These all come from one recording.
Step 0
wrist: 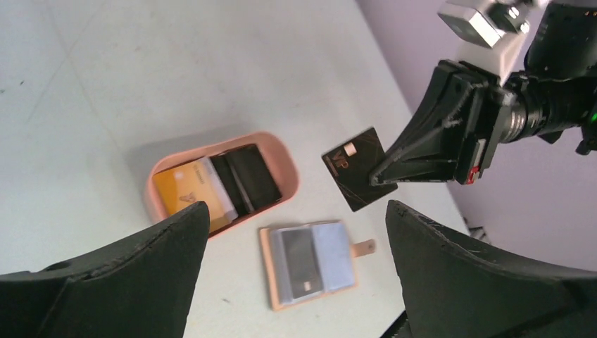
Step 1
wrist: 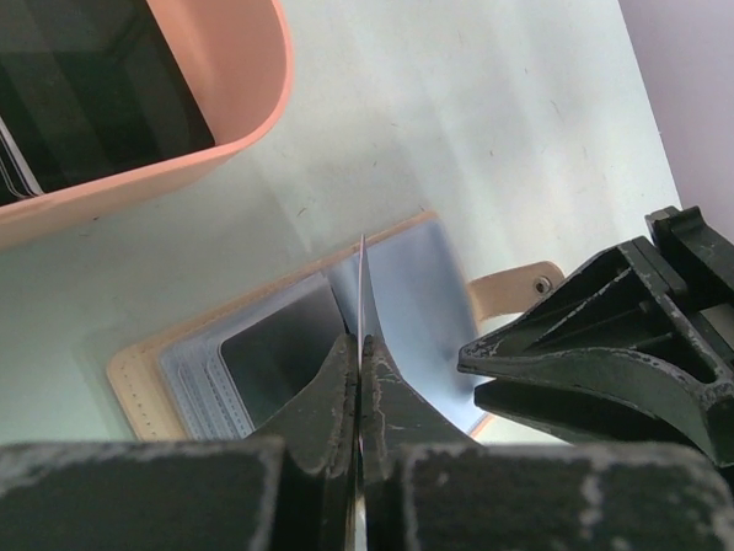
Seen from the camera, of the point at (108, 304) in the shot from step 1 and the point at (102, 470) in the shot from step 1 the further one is the point at (108, 304) in the shot from step 1.
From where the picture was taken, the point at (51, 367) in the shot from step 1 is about 13.7 cm away.
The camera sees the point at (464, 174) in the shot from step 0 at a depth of 27.8 cm.
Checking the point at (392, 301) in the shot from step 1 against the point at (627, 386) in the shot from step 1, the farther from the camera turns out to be the point at (392, 301) in the shot from step 1.
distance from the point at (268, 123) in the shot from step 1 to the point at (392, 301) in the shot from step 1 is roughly 9.0 cm
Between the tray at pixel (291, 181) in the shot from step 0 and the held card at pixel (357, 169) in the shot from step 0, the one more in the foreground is the held card.
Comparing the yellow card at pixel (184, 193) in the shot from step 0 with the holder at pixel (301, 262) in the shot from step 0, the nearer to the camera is the yellow card.
